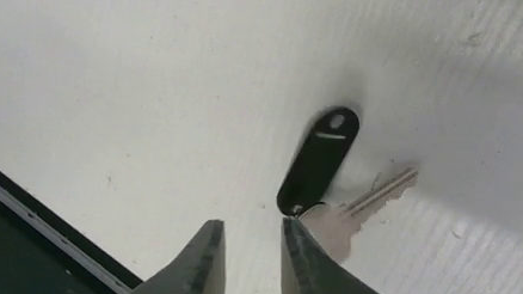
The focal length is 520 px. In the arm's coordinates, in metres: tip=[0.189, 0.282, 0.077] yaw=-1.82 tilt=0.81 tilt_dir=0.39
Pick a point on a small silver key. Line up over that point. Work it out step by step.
Small silver key: at (334, 222)
Spot straight below the gripper: (335, 179)
Gap right in the picture ≈ 0.000 m
Gap up in the picture ≈ -0.019 m
Picture right, in the arm's axes = (cos(yaw), sin(yaw)) = (cos(-1.82), sin(-1.82)) = (-0.247, -0.969)
Picture up, in the arm's axes = (-sin(yaw), cos(yaw)) = (0.969, -0.247)
Move = gap right · picture right + gap up · picture up = 0.000 · (-0.247, -0.969) + (-0.019) · (0.969, -0.247) = (-0.018, 0.005) m
Target = tip + move = (0.189, 0.282) + (-0.018, 0.005) = (0.171, 0.287) m
Distance to move = √((-0.018)² + 0.005²) = 0.019 m
Lined up before the move (within 0.02 m)? 0.019 < 0.02, so yes
